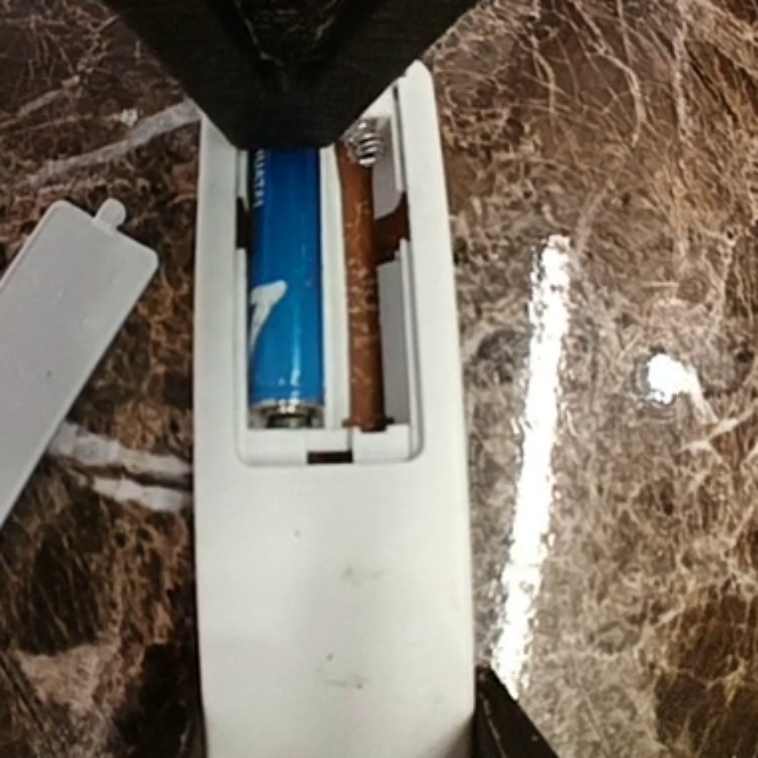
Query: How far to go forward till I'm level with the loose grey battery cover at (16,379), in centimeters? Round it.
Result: 3
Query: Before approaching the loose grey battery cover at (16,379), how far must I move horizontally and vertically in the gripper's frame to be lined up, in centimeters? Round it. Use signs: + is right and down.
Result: -5, -4
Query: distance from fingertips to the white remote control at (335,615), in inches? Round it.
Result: 1
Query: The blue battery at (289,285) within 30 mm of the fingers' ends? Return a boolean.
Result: False
